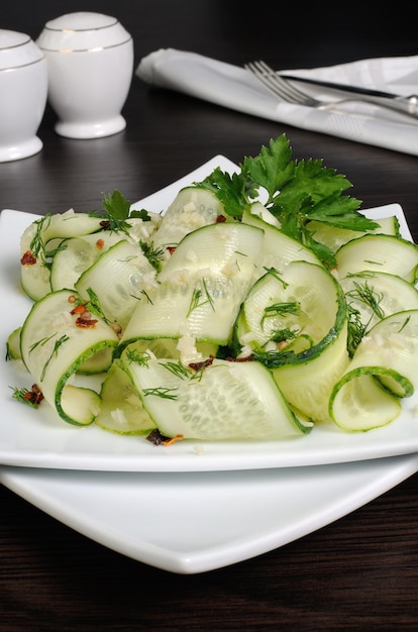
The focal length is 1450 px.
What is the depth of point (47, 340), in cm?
57.4
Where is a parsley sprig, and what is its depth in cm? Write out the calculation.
Pixel: (291, 195)
Endpoints: (216, 169), (376, 225)
Span in the image = sqrt((376 - 216)^2 + (225 - 169)^2) = 170 px
True span ≈ 7.4 cm
Distance = focal length * true span / span in the image = 1450 * 7.4 / 170 = 63.1 cm
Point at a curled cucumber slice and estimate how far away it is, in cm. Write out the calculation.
Pixel: (64, 353)
Endpoints: (53, 292), (76, 424)
Span in the image = sqrt((76 - 53)^2 + (424 - 292)^2) = 134 px
True span ≈ 5.3 cm
Distance = focal length * true span / span in the image = 1450 * 5.3 / 134 = 57.4 cm
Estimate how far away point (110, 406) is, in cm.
56.4
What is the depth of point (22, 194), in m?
0.844
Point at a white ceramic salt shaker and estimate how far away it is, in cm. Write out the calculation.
Pixel: (88, 73)
Endpoints: (83, 11), (92, 137)
Span in the image = sqrt((92 - 83)^2 + (137 - 11)^2) = 126 px
True span ≈ 7.8 cm
Distance = focal length * true span / span in the image = 1450 * 7.8 / 126 = 89.8 cm
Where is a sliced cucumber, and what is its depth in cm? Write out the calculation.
Pixel: (215, 401)
Endpoints: (132, 381), (310, 425)
Span in the image = sqrt((310 - 132)^2 + (425 - 381)^2) = 183 px
True span ≈ 6.9 cm
Distance = focal length * true span / span in the image = 1450 * 6.9 / 183 = 54.7 cm
